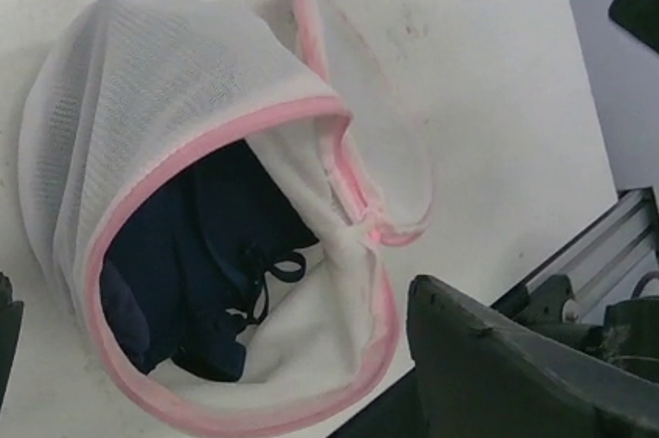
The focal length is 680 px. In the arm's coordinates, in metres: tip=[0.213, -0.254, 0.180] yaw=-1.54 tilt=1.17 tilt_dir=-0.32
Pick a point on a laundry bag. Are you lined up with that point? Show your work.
Laundry bag: pixel (177, 104)
Going straight down, the gripper lands at: (100, 291)
Error right in the picture ≈ 0.019 m
Error up in the picture ≈ 0.055 m
Picture right, in the arm's axes = (cos(yaw), sin(yaw)) = (cos(-1.54), sin(-1.54)) = (0.031, -1.000)
Picture up, in the arm's axes = (-sin(yaw), cos(yaw)) = (1.000, 0.031)
Move = error right · picture right + error up · picture up = 0.019 · (0.031, -1.000) + 0.055 · (1.000, 0.031) = (0.056, -0.017) m
Target = tip + move = (0.213, -0.254) + (0.056, -0.017) = (0.269, -0.271) m
Distance to move = √(0.056² + (-0.017)²) = 0.059 m
Lined up (within 0.02 m)? 0.059 ≥ 0.02, so no
